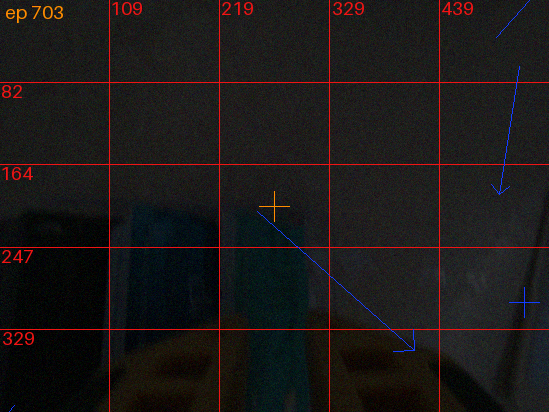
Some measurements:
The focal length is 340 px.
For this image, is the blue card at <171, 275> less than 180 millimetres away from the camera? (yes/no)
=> Yes.
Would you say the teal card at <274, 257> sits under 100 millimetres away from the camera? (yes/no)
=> No.
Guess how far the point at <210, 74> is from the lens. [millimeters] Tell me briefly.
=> 193 millimetres or so.
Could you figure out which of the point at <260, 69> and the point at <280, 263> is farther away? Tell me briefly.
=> The point at <260, 69> is more distant.
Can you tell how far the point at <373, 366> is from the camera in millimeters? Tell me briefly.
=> Maybe 72 millimetres.
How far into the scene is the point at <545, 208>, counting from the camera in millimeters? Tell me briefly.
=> It's 180 millimetres away.
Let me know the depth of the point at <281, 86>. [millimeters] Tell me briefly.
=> Somewhere near 192 millimetres.
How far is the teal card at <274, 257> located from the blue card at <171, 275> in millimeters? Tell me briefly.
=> roughly 43 millimetres
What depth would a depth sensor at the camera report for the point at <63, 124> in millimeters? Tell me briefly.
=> I'd estimate 188 millimetres.
